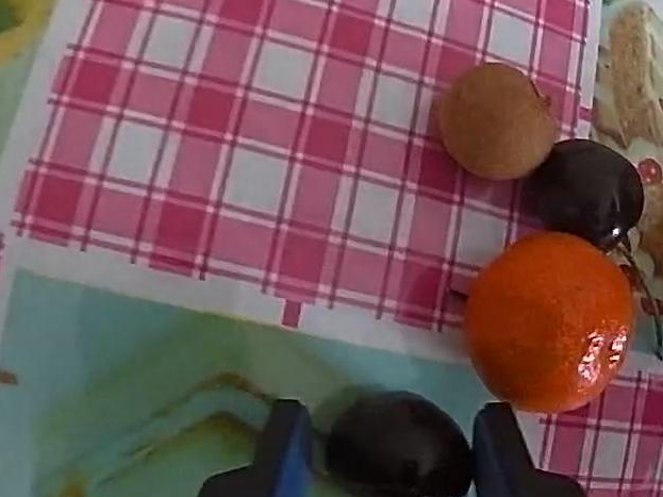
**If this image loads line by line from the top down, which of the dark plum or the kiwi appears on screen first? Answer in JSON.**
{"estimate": "the kiwi"}

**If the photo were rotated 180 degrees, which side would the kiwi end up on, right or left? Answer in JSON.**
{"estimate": "left"}

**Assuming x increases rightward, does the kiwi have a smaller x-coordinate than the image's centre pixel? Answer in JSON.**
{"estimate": "no"}

